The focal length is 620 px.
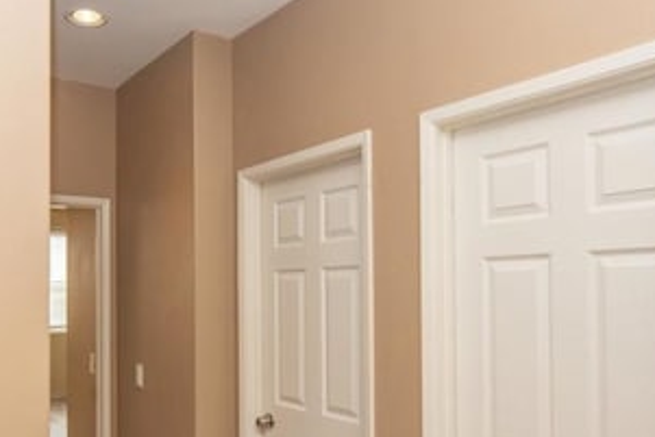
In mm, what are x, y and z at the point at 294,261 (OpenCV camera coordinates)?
(-154, 197, 2694)

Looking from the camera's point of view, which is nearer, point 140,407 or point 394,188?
point 394,188

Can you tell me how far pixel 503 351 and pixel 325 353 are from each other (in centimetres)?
83

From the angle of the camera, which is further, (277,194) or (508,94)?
(277,194)

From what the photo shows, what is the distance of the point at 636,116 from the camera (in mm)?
1706

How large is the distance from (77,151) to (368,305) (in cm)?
210

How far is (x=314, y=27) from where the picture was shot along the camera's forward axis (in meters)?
2.55

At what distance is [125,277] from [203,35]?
1.39 m

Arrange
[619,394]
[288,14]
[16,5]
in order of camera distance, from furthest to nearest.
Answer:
1. [288,14]
2. [619,394]
3. [16,5]

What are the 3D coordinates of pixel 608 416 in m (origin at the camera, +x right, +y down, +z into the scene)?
(0.71, 0.52, 1.67)

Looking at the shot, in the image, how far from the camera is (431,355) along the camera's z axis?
6.52ft

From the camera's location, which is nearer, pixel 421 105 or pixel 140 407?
pixel 421 105

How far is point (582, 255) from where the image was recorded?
1758mm

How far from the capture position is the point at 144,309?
10.4 feet

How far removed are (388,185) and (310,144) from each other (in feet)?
1.56

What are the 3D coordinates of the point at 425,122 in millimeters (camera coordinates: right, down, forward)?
(296, -295, 2083)

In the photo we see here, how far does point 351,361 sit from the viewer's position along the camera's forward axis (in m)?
2.42

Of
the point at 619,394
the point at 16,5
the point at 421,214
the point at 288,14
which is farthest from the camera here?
the point at 288,14

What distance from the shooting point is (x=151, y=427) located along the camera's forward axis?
3.03 meters

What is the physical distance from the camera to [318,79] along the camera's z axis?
2.51 meters

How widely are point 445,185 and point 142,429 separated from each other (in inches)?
83.1

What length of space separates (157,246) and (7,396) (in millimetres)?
1983

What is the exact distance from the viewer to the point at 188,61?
2948 mm
